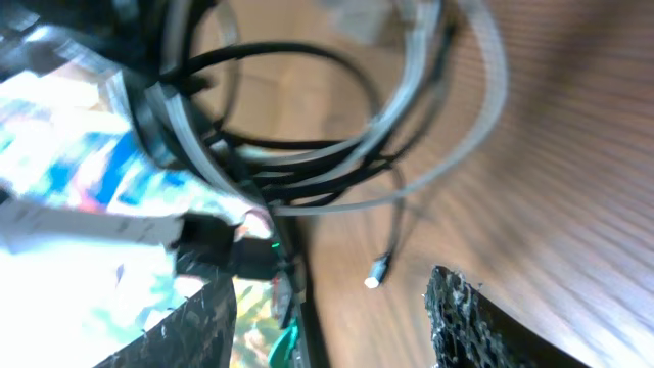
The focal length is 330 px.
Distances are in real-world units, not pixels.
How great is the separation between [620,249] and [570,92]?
0.207 ft

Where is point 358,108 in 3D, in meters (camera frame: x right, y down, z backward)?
(0.037, -0.080, -0.361)

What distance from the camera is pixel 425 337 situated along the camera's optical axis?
3.29 inches

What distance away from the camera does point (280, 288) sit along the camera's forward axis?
433 millimetres

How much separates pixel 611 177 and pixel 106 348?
150.0cm

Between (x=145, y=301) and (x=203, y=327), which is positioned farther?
(x=145, y=301)

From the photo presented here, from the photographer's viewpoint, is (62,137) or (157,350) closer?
(157,350)

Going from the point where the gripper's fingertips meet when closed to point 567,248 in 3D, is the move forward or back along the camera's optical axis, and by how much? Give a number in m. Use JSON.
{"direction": "forward", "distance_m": 0.029}

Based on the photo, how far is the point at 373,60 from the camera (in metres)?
0.340

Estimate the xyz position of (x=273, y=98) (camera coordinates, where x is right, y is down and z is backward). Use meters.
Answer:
(-0.141, -0.234, -0.923)

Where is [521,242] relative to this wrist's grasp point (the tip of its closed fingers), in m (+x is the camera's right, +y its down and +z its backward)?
(0.086, -0.009, -0.048)

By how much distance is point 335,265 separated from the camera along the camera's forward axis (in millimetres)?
351

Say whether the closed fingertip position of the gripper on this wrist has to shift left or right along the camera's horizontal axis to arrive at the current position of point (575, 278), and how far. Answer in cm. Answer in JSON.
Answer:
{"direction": "right", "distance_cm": 9.2}

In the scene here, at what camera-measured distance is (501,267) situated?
15.1 cm

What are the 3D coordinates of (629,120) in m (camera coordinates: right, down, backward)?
(0.103, -0.021, -0.111)

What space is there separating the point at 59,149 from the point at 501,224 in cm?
107.0

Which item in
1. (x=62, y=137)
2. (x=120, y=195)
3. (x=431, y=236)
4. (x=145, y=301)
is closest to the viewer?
(x=431, y=236)

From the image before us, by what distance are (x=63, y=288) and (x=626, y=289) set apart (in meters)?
1.372

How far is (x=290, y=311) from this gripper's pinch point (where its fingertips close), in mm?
333

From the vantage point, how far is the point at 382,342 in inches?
9.34

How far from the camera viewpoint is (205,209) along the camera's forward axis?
102.5 centimetres

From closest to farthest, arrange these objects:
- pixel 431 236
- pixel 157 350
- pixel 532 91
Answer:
1. pixel 157 350
2. pixel 532 91
3. pixel 431 236

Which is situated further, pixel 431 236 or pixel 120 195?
pixel 120 195

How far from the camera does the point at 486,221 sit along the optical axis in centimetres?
16.3

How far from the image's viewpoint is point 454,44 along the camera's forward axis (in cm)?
21.2

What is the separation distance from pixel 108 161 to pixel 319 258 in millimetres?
790

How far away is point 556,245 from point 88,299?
1357 millimetres
